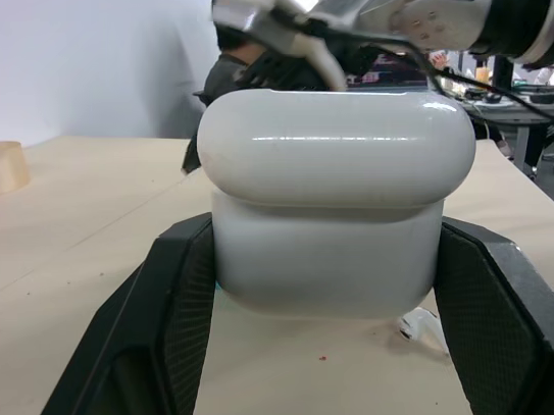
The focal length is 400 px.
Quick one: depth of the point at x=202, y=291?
8 centimeters
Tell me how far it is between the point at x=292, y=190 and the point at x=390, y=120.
2 centimeters
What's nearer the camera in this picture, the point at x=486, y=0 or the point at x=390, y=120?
the point at x=390, y=120
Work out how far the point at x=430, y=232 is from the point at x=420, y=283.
1 centimeter
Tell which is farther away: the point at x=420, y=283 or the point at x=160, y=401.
the point at x=420, y=283
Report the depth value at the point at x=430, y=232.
8 centimeters
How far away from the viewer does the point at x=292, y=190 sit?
8 centimeters
